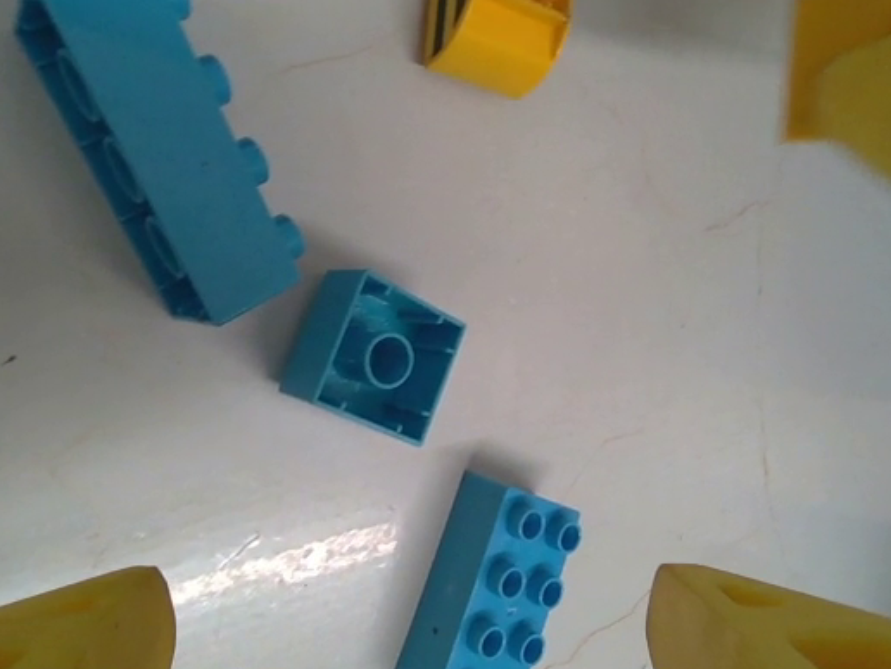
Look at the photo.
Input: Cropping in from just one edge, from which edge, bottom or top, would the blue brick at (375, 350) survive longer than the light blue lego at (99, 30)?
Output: top
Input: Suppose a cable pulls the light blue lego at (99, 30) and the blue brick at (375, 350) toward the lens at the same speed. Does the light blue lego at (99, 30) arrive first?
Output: yes
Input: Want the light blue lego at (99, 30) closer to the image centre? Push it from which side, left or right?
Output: left
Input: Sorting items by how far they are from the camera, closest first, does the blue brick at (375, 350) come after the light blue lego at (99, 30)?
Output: yes
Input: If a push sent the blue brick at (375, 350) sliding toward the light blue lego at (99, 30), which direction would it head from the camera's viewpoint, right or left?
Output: left
